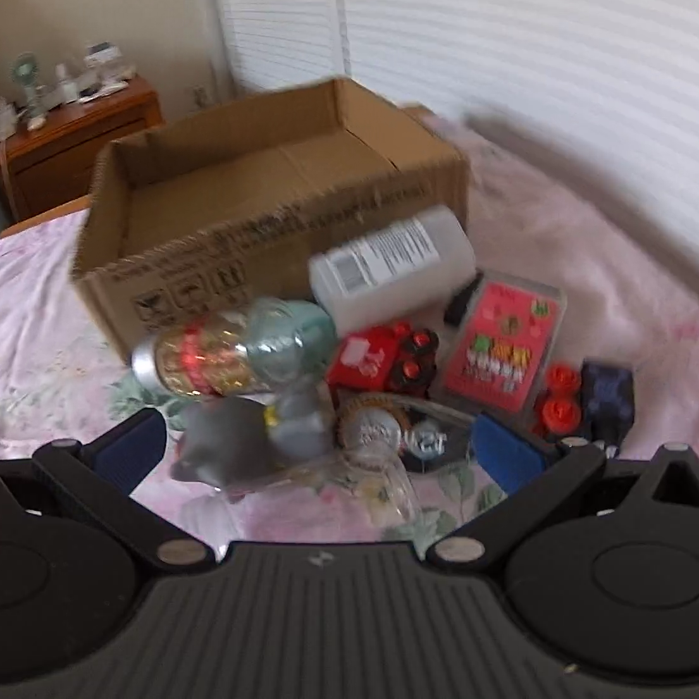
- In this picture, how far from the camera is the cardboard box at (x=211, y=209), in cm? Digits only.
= 40.6
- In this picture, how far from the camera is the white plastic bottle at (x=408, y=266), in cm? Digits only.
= 24.3
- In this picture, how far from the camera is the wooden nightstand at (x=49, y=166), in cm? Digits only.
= 102.5
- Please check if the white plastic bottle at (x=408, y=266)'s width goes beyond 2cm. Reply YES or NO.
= YES.
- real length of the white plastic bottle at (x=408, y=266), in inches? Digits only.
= 3.5
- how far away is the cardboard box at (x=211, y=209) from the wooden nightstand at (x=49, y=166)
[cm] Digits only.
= 89.7
